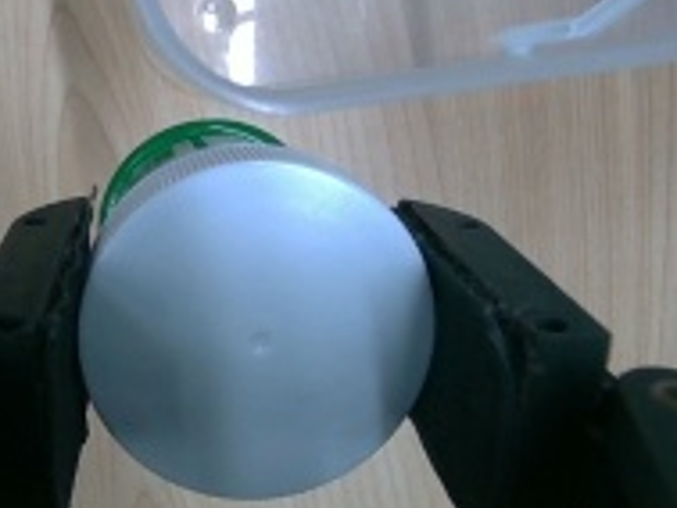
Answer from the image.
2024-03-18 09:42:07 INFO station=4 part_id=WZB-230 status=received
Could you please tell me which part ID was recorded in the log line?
The recorded part ID is WZB-230.
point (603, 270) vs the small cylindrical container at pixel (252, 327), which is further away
point (603, 270)
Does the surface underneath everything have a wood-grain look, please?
Yes, it does.
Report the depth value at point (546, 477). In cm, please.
8.1
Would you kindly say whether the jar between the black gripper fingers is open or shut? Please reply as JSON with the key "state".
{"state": "shut"}
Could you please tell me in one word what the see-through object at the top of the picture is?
Container
